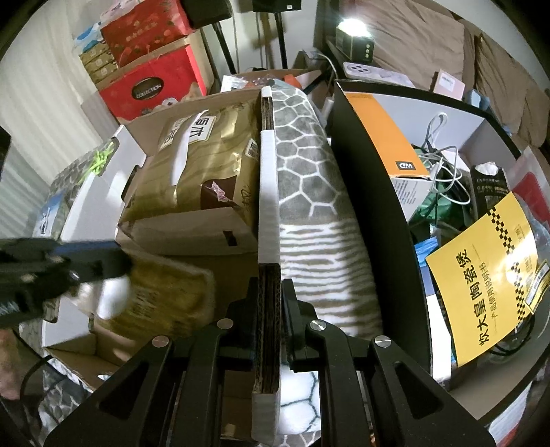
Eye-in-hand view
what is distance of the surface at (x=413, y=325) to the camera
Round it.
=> 0.08 m.
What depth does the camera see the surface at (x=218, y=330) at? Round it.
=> 0.07 m.
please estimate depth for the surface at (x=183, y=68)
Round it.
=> 0.45 m.
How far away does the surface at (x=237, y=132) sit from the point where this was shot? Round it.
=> 0.14 m.
